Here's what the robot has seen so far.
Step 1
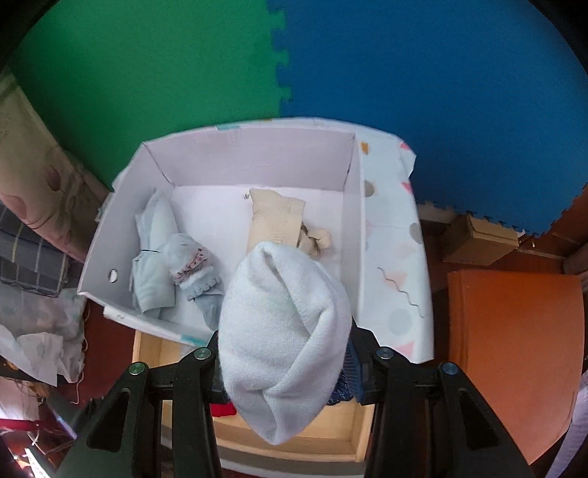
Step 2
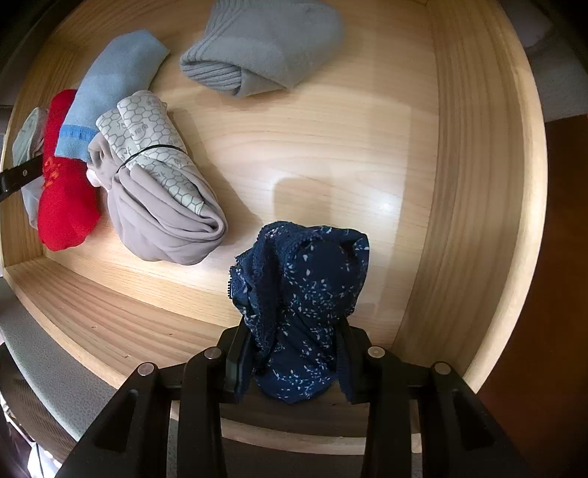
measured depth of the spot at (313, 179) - 131 mm
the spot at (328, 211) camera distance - 133 mm
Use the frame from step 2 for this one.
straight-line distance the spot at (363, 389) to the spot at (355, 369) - 9 mm
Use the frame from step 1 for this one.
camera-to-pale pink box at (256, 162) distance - 316 mm
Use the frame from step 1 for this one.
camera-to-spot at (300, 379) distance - 66 mm
